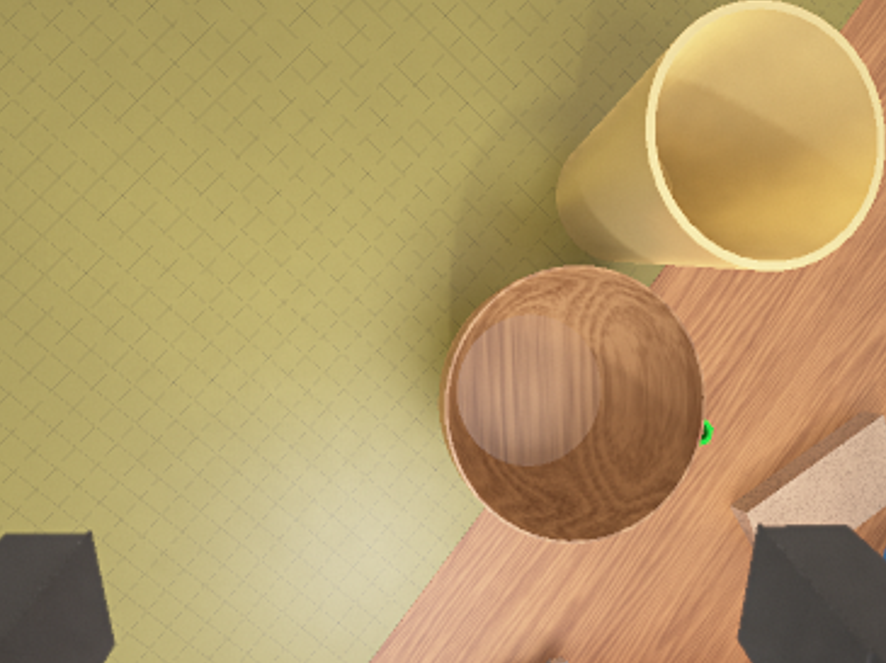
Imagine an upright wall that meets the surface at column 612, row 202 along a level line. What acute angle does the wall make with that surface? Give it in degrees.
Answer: 8
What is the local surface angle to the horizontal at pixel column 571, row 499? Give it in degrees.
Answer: 69
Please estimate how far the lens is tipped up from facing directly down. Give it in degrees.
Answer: 13
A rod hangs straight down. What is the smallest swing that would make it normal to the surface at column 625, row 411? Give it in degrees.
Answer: 62
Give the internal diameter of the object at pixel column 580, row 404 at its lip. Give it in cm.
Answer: 10
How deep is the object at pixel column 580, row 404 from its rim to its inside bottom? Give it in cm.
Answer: 5
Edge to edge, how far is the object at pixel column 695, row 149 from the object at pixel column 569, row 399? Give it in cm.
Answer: 1
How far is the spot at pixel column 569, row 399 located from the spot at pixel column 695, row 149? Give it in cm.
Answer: 13
